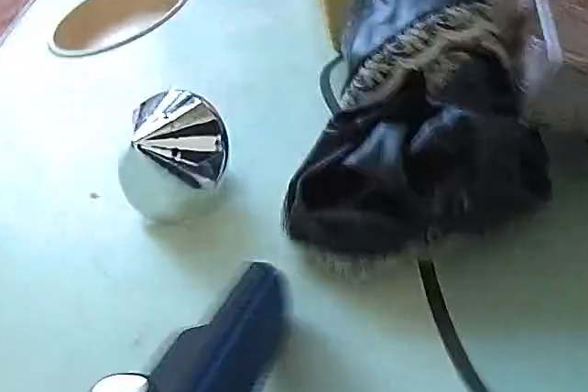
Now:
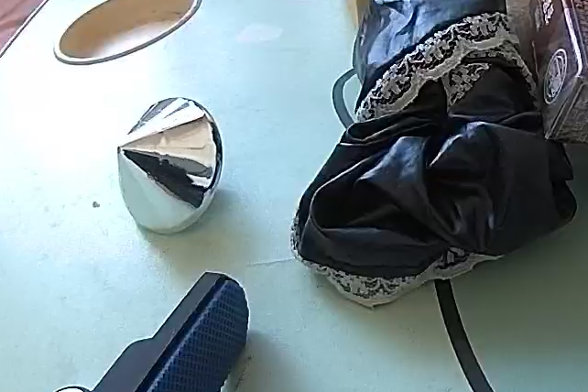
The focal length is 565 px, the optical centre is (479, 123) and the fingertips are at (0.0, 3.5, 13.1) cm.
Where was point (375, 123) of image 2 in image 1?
[359, 110]
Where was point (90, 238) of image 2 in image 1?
[89, 229]
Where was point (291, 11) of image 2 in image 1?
out of view
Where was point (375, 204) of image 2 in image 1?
[357, 188]
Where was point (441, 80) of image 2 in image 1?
[422, 69]
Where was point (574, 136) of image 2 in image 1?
[549, 121]
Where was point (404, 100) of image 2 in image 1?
[386, 88]
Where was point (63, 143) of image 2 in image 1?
[62, 137]
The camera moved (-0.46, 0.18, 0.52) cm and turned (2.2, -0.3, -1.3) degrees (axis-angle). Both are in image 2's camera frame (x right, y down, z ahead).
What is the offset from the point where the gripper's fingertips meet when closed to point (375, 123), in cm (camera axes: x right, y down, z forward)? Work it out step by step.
Same point in image 1: (359, 110)
Lens distortion: too large to triangulate
Depth: about 11.9 cm
Right of the camera = (x - centre x) * depth / focal length = (375 - 479) * 11.9 / 565 = -2.2 cm
Down from the camera = (y - centre y) * depth / focal length = (123 - 123) * 11.9 / 565 = 0.0 cm
From the fingertips = (right, down, depth) - fingertips = (-2.2, 0.0, 11.9) - (0.0, 3.5, 13.1) = (-2.2, -3.5, -1.2) cm
Between the fingers? no
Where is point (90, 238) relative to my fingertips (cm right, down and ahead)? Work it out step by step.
Same point in image 1: (89, 229)
Lens distortion: too large to triangulate
Depth: about 12.3 cm
Right of the camera: about -10.5 cm
Down from the camera: about 3.1 cm
From the fingertips = (right, down, depth) - fingertips = (-10.5, 3.1, 12.3) - (0.0, 3.5, 13.1) = (-10.5, -0.4, -0.8) cm
Between the fingers? no
